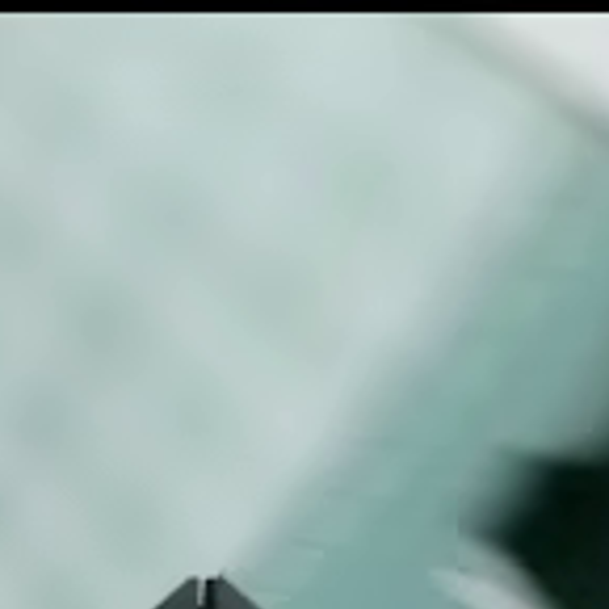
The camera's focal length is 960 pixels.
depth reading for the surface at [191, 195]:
50.8cm.
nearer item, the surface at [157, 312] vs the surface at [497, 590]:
The surface at [497, 590].
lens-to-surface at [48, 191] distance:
53.7cm.
